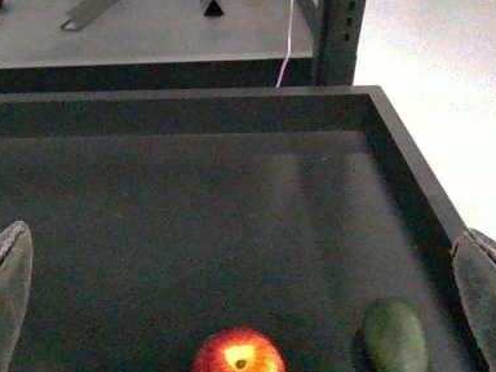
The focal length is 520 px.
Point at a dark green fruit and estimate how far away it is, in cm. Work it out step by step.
Position in the image: (390, 332)
Edges: (371, 359), (427, 345)
Apparent size = √((427 − 371)² + (359 − 345)²) = 58 px
Physical size ≈ 5.1 cm
Distance = focal length × physical size ÷ apparent size = 520 × 5.1 ÷ 58 = 45.7 cm
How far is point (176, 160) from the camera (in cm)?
77.1
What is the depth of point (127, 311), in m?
0.55
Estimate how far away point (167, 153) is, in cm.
78.7
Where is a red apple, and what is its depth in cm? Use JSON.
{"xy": [239, 371], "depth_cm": 42.6}
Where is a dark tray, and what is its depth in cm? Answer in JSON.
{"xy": [190, 213], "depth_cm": 67.8}
